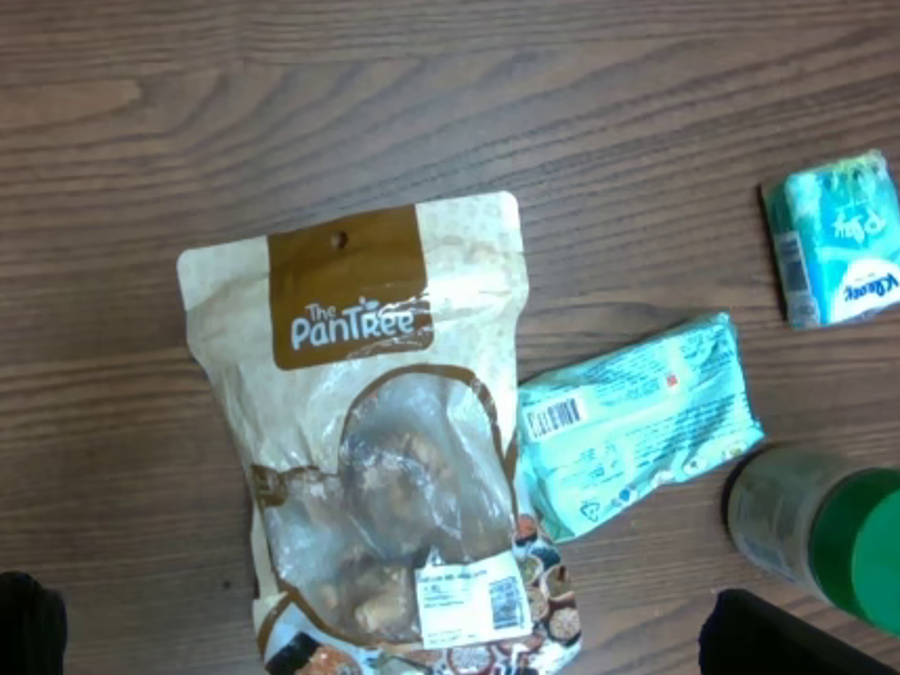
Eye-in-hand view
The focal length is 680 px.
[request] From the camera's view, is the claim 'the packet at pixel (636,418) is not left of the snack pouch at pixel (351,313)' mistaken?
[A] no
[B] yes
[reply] A
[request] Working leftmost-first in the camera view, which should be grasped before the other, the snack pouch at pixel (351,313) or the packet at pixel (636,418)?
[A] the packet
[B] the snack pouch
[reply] B
